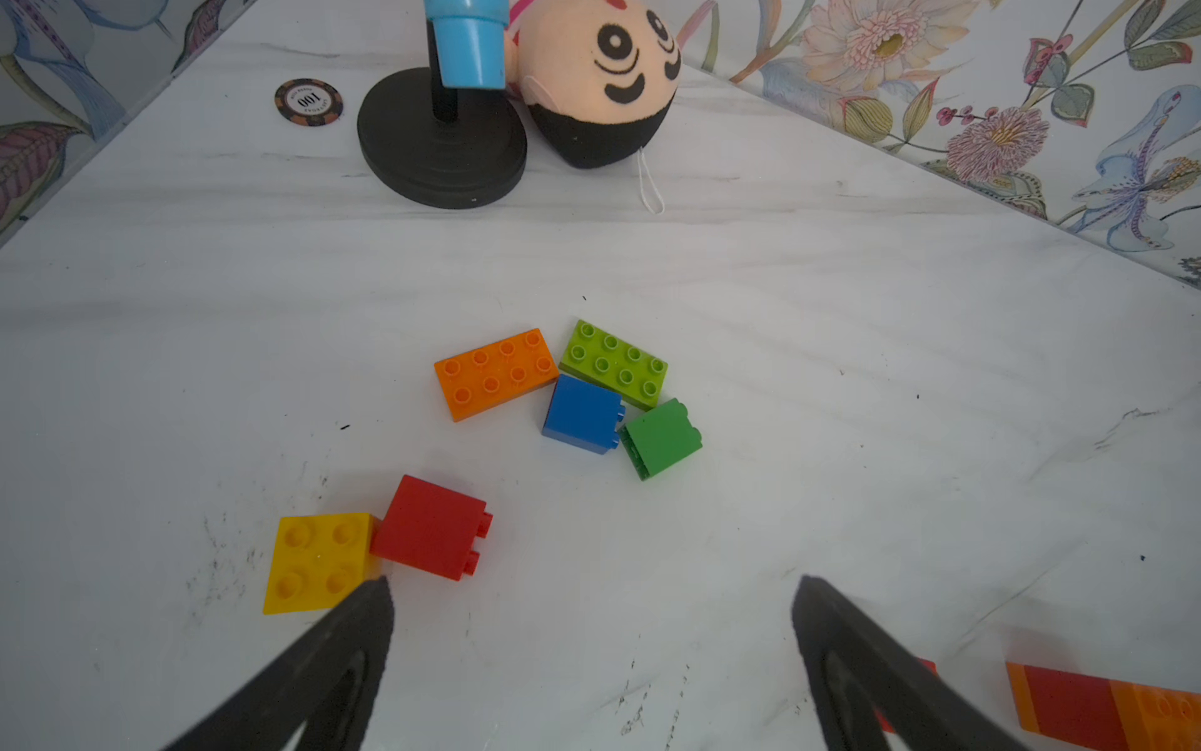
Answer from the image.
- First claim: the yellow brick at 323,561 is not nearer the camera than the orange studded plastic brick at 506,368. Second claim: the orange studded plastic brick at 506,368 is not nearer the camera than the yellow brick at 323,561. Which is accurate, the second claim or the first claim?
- the second claim
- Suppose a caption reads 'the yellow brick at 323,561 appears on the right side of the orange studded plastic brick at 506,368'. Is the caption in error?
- yes
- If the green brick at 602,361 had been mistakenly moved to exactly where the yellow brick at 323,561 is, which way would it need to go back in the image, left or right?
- right
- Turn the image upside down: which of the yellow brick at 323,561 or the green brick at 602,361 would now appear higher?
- the yellow brick
